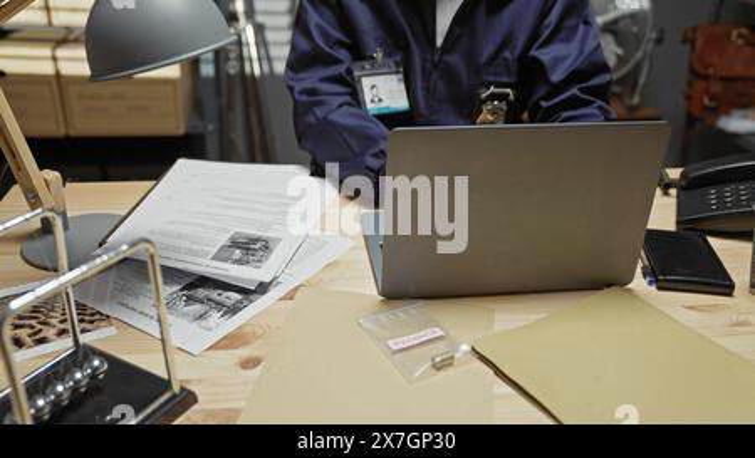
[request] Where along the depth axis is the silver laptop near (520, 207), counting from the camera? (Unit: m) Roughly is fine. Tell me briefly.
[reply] 1.10 meters from the camera.
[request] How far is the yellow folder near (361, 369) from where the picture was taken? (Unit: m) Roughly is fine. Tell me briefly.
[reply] Approximately 1.04 meters.
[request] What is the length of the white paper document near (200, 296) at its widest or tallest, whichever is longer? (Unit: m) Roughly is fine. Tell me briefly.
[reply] That's around 0.30 meters.
